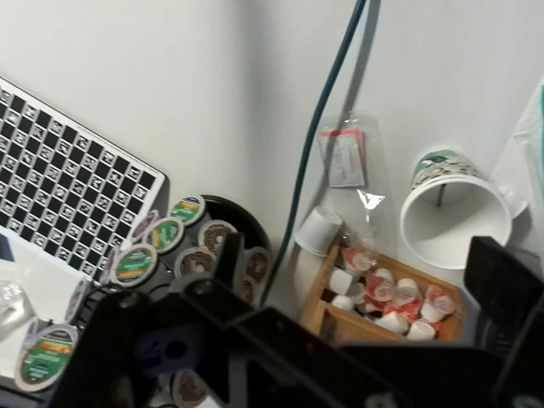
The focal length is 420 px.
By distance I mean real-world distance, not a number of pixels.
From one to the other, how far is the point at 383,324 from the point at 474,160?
214 millimetres

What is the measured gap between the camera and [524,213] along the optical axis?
1.468 feet

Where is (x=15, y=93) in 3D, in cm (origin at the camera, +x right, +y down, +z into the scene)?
(-34.2, -14.7, 55.9)

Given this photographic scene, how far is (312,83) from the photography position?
0.456m

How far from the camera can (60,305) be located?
2.278ft

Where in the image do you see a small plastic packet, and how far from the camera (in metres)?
(346,158), 0.476 metres

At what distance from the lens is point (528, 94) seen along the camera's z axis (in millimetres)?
400

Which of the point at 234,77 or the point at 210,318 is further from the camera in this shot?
the point at 234,77

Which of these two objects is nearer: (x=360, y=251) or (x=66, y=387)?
(x=66, y=387)

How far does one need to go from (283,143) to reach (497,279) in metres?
0.378

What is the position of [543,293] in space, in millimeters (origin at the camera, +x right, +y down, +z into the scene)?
(75, 25, 115)

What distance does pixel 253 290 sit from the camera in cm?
51.0

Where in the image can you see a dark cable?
(315, 118)

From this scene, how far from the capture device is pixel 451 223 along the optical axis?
424 millimetres

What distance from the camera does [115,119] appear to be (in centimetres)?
54.4

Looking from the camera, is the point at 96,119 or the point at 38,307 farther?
the point at 38,307

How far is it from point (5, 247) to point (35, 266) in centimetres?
5.7

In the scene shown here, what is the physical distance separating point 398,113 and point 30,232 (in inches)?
21.06

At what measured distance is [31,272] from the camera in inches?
26.70
